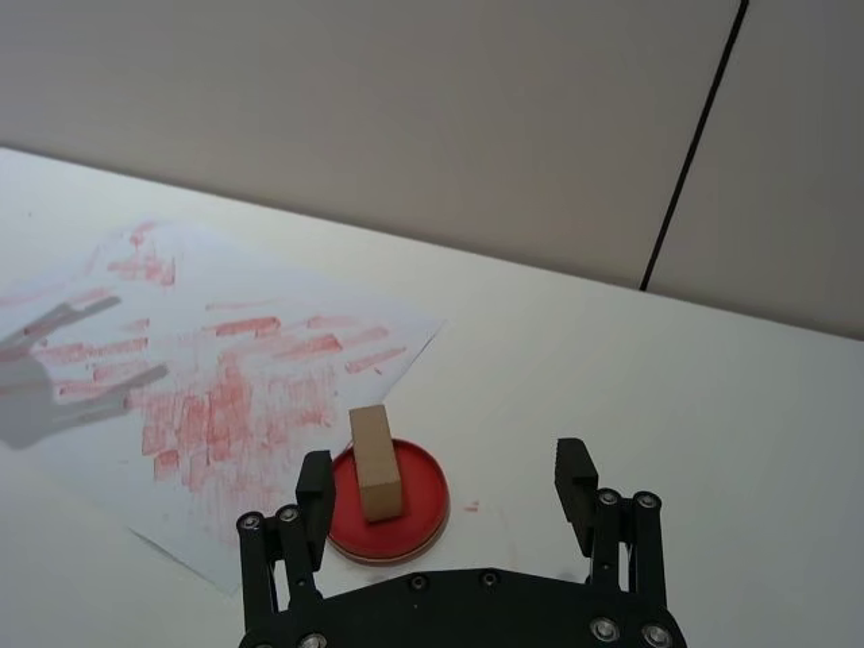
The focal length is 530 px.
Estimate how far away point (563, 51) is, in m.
0.316
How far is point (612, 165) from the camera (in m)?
0.349
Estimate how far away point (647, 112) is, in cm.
32.0
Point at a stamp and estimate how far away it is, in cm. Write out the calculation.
Pixel: (377, 465)
Edge pixels: (368, 407), (385, 520)
Size in pixels = √((385 - 368)² + (520 - 407)²) = 114 px
True size ≈ 5.4 cm
Depth = focal length × true size / size in pixels = 530 × 5.4 / 114 = 25.1 cm
